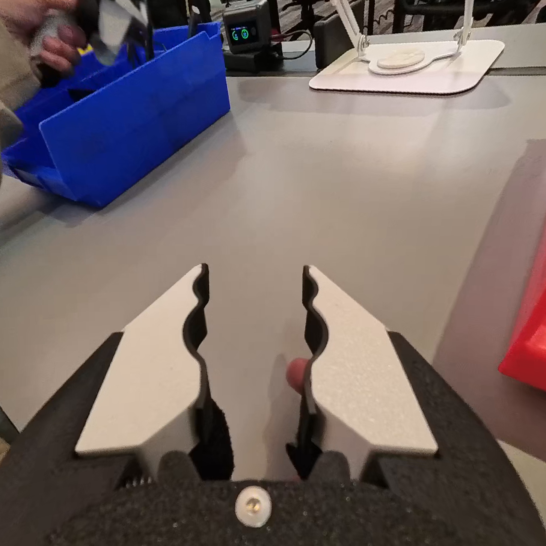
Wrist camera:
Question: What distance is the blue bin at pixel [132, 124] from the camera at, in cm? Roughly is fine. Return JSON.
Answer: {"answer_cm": 36}

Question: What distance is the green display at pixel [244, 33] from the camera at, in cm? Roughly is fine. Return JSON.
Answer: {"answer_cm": 57}

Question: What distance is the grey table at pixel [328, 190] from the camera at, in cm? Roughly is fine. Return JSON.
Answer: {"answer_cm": 31}

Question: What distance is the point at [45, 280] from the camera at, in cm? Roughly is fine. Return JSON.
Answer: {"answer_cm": 29}

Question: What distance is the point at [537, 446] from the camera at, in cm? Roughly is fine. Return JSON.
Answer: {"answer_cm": 14}

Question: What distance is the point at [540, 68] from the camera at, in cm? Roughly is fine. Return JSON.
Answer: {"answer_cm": 39}

